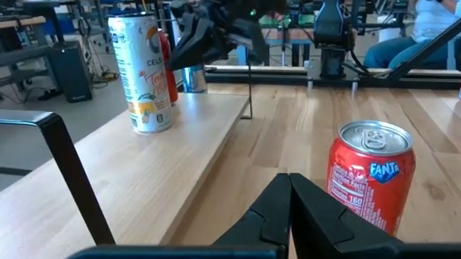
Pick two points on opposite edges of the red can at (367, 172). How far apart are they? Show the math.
Actual size: about 6.1 cm
Edges: (328, 160), (409, 185)
Size in the image = sqrt((409 - 328)^2 + (185 - 160)^2) = 85 px
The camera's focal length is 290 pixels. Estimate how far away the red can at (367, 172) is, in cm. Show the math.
Depth = focal length * actual size / size in the image = 290 * 6.1 / 85 = 20.8 cm
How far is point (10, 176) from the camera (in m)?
1.876
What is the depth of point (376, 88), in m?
0.703
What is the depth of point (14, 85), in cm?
338.3
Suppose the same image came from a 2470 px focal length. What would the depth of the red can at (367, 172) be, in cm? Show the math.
Depth = focal length * actual size / size in the image = 2470 * 6.1 / 85 = 177.3 cm
